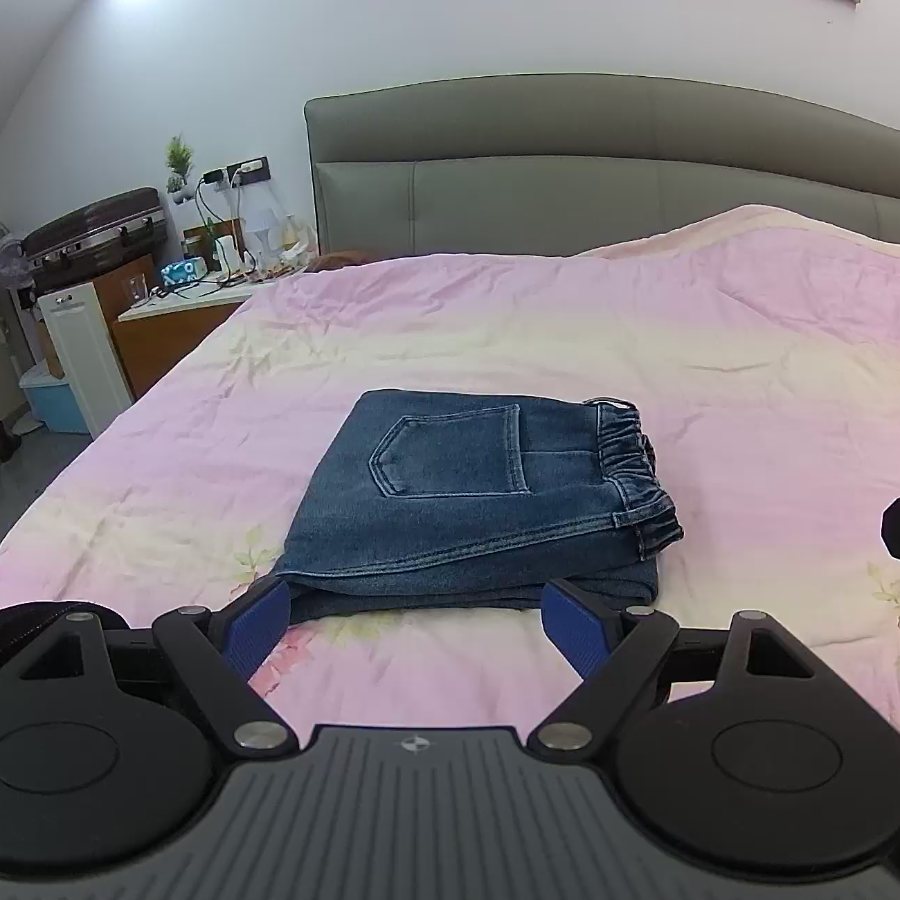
What's the minimum gripper opening that fits around the jeans located at <437, 498>, in cm? Roughly is fine. Write numbers in words.
thirty centimetres

What's the distance from my viewpoint to the grey headboard located at <502, 163>, in cm? Roughly is fine. Write numbers in words.
one hundred twenty centimetres

How far does the camera sit from the jeans located at <437, 498>, in cm? Roughly is fine. Write numbers in words.
forty-one centimetres

Depth of the pink bedspread located at <790, 357> from the viewer, in cm? Roughly is fine. Write numbers in words.
sixty-five centimetres

